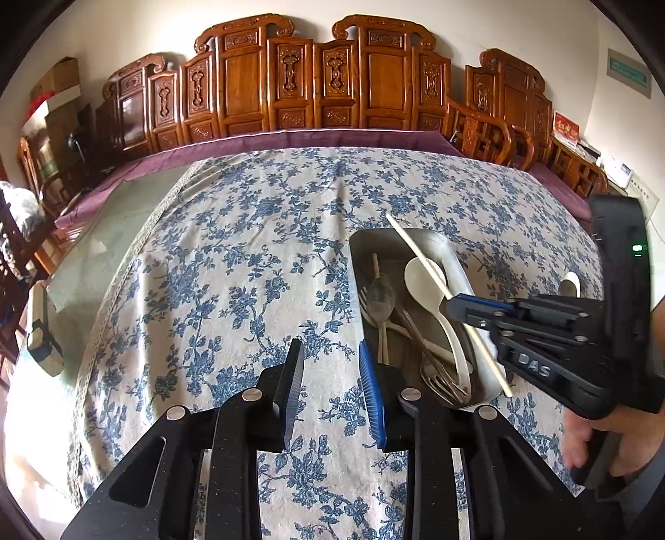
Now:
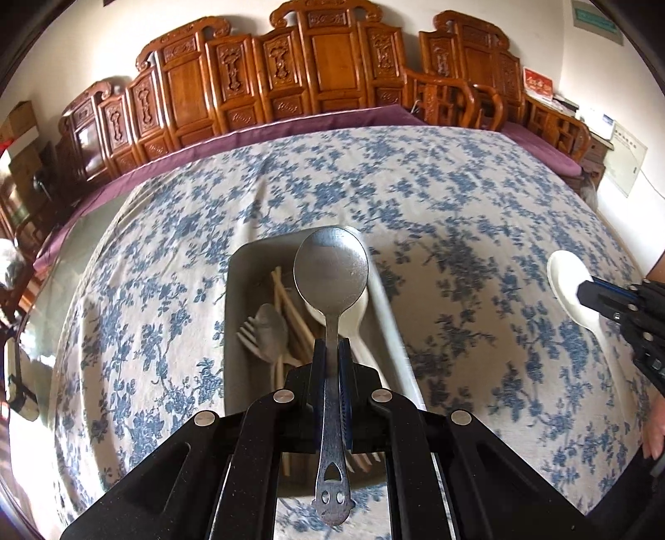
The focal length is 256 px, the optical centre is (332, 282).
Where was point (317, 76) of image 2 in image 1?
[368, 92]
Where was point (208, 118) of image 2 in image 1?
[259, 112]
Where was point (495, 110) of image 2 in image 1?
[527, 151]
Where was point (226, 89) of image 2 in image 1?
[281, 88]
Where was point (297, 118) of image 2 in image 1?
[345, 129]
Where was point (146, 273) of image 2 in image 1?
[227, 241]
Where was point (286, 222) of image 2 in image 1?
[369, 220]
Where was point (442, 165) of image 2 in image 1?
[485, 196]
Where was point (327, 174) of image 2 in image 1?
[396, 187]
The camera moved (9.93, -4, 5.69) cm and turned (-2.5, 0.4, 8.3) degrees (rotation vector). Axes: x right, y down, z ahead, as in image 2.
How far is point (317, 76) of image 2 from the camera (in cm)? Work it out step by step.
In image 1: (368, 92)
Lens distortion: too large to triangulate
Depth ≈ 87.5 cm
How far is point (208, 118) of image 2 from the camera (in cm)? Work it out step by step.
In image 1: (259, 112)
Lens distortion: too large to triangulate
Depth ≈ 91.5 cm
